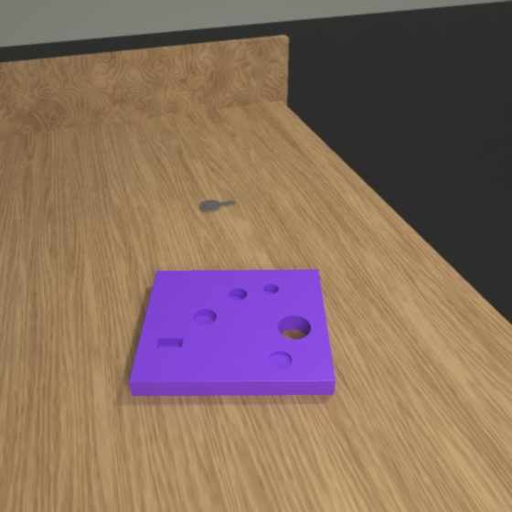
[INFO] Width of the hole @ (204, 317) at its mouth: 22mm
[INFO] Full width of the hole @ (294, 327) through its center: 30mm
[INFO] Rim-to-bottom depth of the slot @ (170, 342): 6mm
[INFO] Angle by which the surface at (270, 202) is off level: 0 degrees
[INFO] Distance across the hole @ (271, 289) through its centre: 15mm
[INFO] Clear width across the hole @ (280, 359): 19mm
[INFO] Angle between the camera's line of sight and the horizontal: 37 degrees
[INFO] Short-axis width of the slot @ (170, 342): 11mm
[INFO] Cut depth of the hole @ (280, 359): 3mm
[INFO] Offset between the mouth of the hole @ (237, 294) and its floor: 8mm
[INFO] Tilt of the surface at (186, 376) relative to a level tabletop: 1 degree
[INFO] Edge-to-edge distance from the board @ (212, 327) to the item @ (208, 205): 140mm
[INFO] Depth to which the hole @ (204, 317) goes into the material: 6mm
